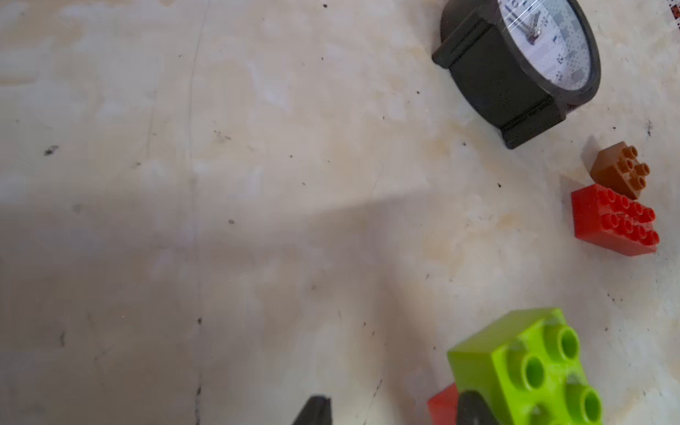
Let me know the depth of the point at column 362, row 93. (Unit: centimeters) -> 19.1 centimeters, roughly.
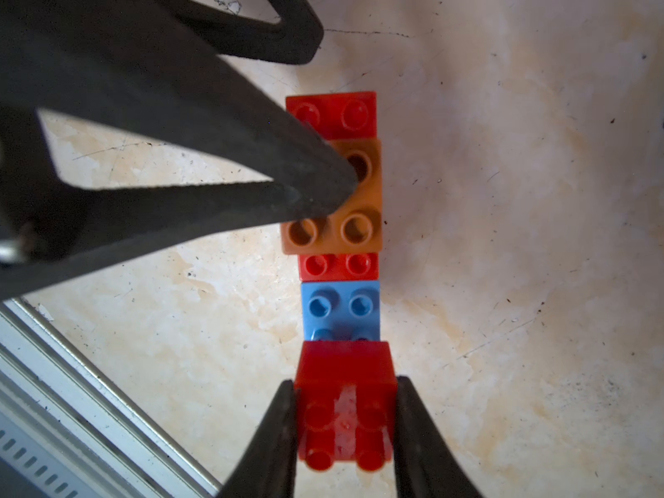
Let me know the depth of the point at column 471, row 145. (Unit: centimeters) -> 16.6 centimeters, roughly.
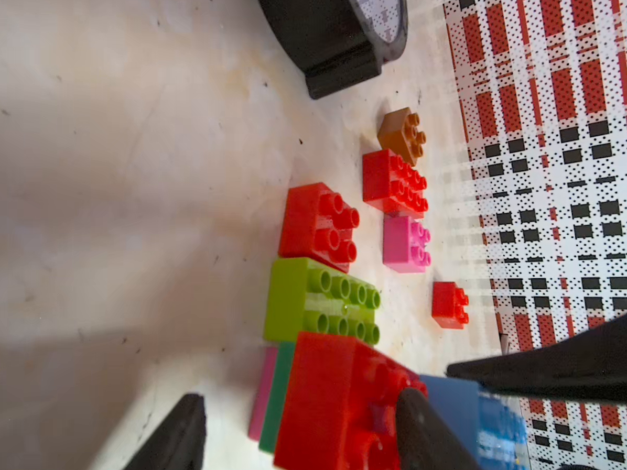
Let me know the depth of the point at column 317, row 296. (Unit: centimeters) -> 15.0 centimeters, roughly.
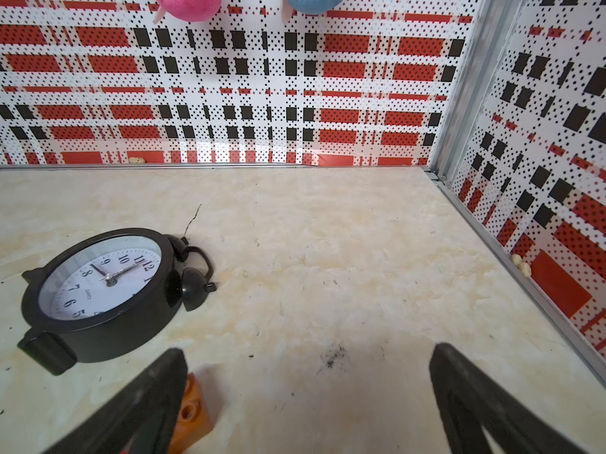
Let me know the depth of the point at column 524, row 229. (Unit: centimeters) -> 34.1 centimeters, roughly.
